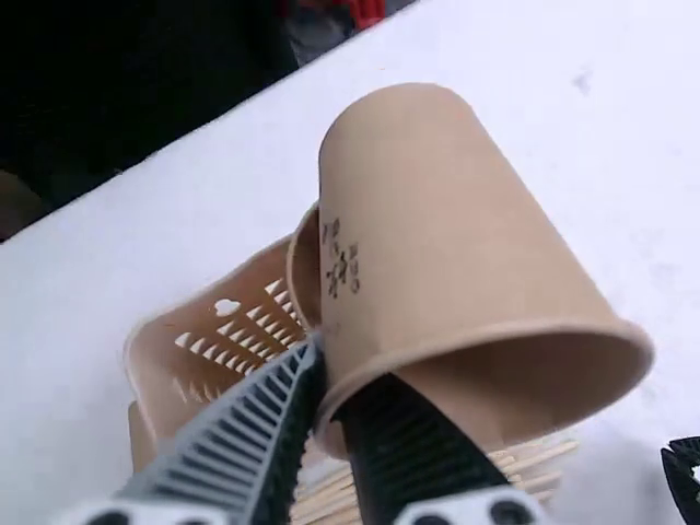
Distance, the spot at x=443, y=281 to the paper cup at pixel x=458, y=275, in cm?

~0.3 centimetres

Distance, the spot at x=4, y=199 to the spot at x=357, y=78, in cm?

~95.7 centimetres

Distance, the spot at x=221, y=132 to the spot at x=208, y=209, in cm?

~7.9 centimetres

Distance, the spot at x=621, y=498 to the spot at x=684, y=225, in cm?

~19.4 centimetres

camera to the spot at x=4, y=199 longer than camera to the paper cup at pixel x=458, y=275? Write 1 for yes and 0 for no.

1

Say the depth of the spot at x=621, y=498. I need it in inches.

11.7 inches, roughly.

